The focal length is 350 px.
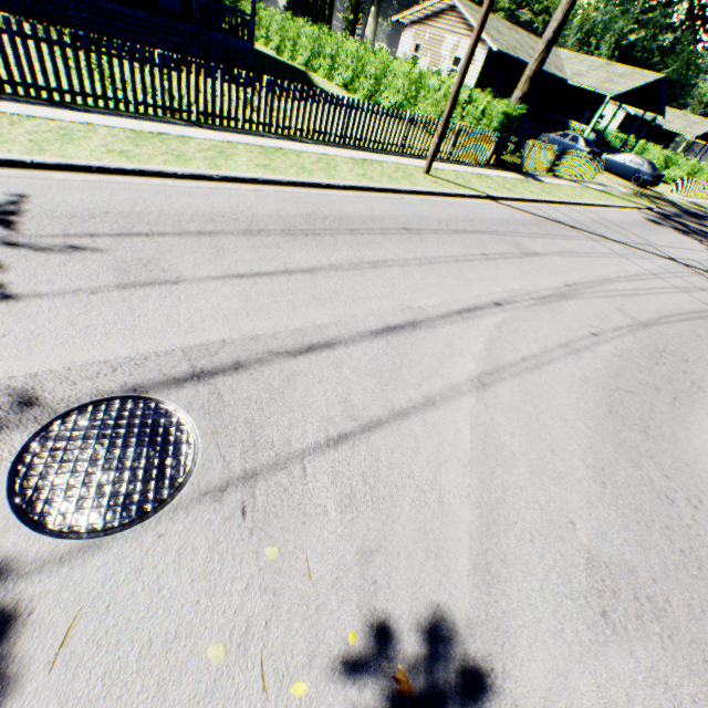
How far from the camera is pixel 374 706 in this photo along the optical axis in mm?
1981

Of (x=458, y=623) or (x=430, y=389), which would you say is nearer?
(x=458, y=623)

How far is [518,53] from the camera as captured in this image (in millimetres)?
26547

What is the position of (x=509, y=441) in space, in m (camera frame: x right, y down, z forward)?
(1.64, 0.93, 3.73)

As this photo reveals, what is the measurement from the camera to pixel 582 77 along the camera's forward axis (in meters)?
30.0

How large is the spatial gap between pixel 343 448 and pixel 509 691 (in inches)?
74.6

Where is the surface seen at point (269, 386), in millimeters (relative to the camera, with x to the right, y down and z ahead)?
(-825, 318, 3449)

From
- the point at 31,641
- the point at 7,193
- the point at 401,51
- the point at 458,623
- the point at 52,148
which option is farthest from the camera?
the point at 401,51

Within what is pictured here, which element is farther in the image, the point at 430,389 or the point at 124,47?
the point at 124,47

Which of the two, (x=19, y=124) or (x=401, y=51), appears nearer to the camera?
(x=19, y=124)

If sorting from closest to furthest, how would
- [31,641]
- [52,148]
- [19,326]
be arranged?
[31,641] → [19,326] → [52,148]

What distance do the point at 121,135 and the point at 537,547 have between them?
30.5 ft

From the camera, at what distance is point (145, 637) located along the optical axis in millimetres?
1942

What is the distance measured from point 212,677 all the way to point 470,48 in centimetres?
1250

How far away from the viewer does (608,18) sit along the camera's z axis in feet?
197

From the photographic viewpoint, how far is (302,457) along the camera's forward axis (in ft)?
9.80

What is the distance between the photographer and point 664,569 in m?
3.10

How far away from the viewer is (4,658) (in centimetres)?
176

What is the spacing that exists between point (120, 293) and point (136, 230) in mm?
1479

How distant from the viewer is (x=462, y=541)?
111 inches

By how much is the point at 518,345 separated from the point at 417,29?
37072 millimetres

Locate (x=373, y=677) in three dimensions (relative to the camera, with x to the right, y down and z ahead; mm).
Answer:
(113, 1891, 2068)

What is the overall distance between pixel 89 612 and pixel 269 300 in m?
3.29
